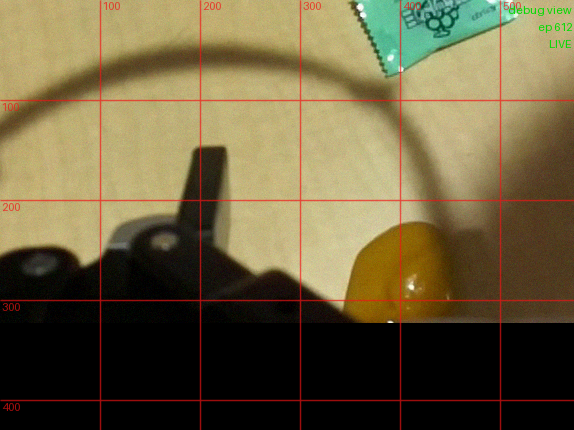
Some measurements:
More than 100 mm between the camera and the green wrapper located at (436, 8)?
yes
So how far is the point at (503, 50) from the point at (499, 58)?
Somewhere around 4 mm.
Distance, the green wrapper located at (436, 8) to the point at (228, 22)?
roughly 84 mm
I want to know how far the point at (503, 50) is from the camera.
About 273 mm from the camera.
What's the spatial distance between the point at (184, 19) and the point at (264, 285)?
Best guess: 211 mm.
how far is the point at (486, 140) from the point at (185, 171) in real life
Around 115 mm.
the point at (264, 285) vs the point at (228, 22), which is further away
I'd go with the point at (228, 22).
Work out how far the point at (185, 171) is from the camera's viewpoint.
Estimated at 273 mm.
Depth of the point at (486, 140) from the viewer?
Depth: 264 mm.
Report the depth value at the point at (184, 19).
Its depth is about 290 mm.
